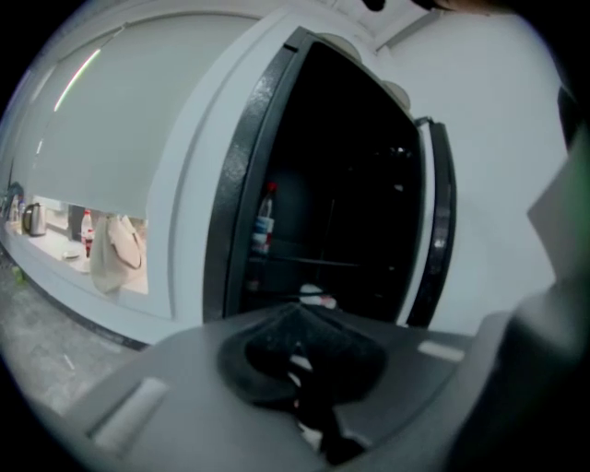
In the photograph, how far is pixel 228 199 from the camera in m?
0.094

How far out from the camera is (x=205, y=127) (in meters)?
0.373

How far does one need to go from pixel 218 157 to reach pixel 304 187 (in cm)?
31.7

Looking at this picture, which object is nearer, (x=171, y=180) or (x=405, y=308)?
(x=405, y=308)

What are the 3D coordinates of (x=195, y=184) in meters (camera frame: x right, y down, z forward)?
(-0.335, -0.171, 0.391)

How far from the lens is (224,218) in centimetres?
9.4

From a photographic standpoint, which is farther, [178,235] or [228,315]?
[178,235]

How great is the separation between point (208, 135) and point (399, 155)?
0.597 meters

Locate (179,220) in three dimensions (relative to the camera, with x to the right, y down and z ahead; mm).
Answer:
(-391, -51, 384)

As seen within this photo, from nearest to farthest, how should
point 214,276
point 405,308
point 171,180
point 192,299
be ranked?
1. point 214,276
2. point 405,308
3. point 171,180
4. point 192,299

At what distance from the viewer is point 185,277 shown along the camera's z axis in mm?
403

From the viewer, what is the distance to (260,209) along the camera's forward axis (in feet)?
1.196

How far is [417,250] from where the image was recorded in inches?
9.32

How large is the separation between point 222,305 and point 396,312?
1.112 feet

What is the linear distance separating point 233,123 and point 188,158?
20.4 cm

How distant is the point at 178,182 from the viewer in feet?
1.180

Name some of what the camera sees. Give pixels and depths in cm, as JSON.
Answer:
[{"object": "bottle", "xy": [264, 218], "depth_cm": 35.6}]

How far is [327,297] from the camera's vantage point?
0.403 m
